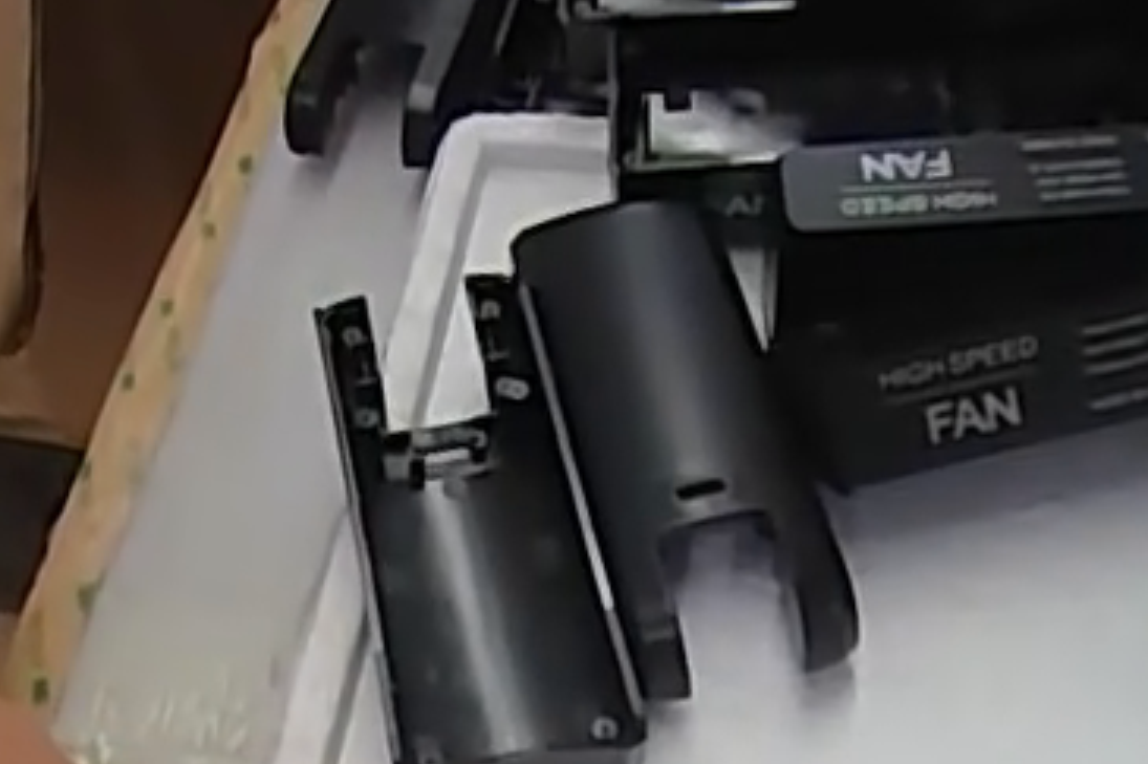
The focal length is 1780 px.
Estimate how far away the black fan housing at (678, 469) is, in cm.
34.0
